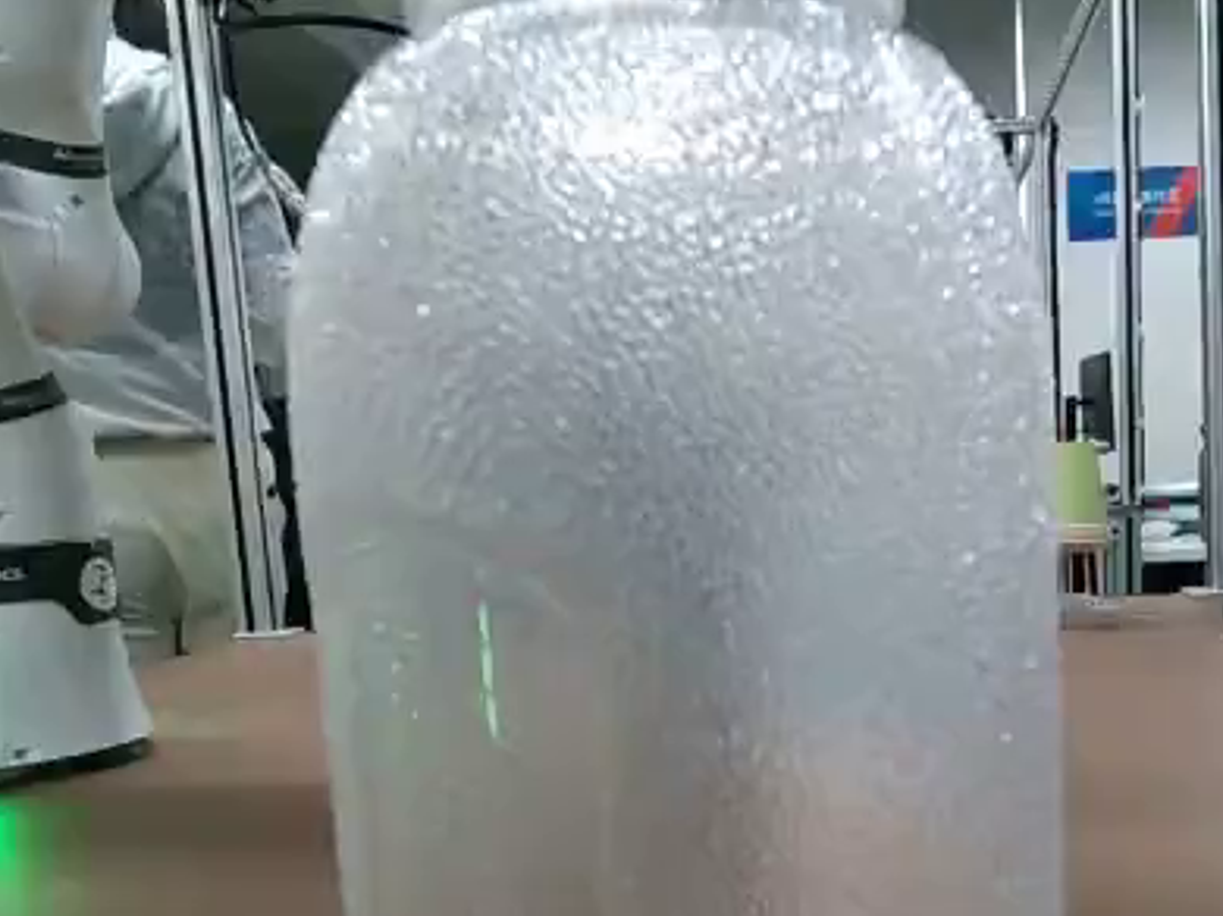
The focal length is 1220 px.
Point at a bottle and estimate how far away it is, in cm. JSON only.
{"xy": [672, 352], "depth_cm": 11.3}
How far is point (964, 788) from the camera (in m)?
0.13
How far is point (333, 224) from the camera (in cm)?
12.0
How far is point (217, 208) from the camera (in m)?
1.47
